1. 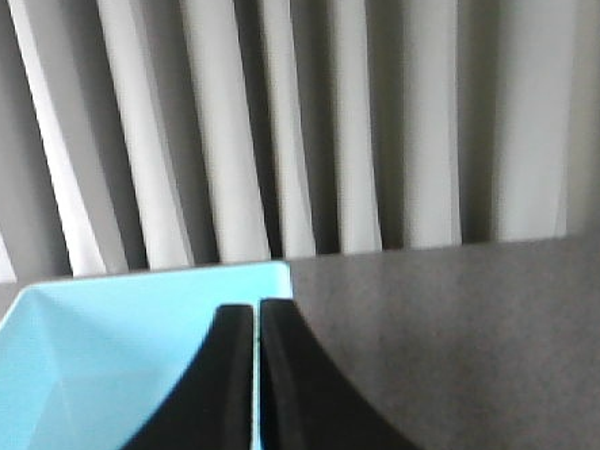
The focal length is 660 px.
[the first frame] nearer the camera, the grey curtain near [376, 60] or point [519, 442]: point [519, 442]
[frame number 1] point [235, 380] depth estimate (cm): 8.8
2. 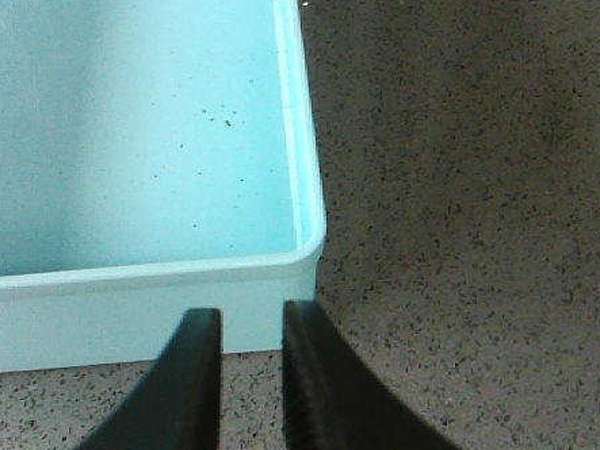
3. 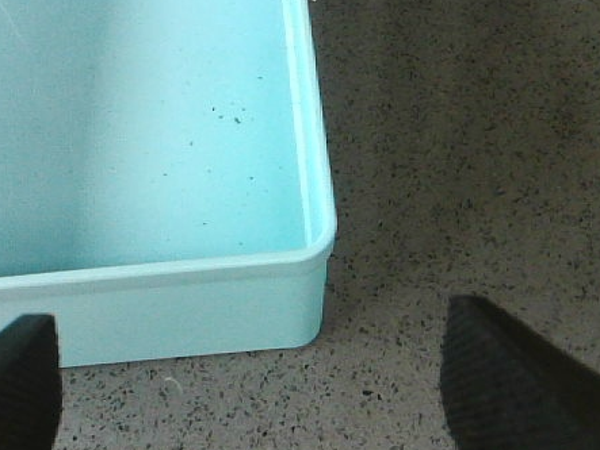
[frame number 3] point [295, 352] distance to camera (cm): 30.9
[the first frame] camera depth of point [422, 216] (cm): 78.7
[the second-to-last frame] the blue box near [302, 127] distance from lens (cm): 25.0
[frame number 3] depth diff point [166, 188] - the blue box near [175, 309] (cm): 10.8
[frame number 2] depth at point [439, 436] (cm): 7.6
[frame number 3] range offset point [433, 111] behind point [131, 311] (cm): 12.9
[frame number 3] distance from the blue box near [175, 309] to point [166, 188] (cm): 12.2
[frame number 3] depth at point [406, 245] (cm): 33.5
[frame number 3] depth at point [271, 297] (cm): 24.7
